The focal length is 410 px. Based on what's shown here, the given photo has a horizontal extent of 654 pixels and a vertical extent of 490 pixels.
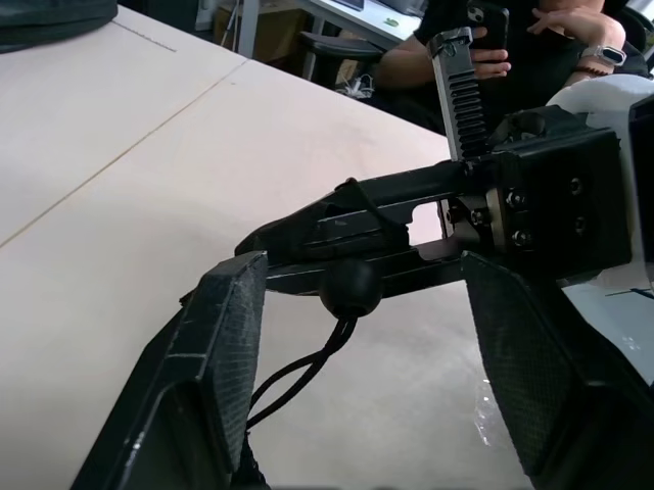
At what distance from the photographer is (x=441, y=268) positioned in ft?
0.39

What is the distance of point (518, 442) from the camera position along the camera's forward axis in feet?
0.24

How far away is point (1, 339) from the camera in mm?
184

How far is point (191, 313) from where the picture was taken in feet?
0.23

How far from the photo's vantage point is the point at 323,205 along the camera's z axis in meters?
0.11

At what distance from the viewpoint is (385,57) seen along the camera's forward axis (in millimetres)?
933

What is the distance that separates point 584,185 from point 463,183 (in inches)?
1.15

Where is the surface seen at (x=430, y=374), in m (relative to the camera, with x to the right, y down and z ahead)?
(0.064, 0.080, 0.250)

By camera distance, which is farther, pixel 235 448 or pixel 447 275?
pixel 447 275

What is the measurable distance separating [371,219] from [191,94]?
390 mm

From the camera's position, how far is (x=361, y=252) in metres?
0.12

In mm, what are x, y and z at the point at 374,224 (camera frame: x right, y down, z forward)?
(13, -6, 112)

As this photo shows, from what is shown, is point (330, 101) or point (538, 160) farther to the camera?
point (330, 101)

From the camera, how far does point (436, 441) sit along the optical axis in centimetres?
21.6

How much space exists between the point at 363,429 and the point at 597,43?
948 mm

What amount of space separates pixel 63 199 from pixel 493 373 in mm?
282

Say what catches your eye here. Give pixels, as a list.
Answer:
- person (511,50)

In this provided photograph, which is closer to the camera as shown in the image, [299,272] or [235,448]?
[235,448]
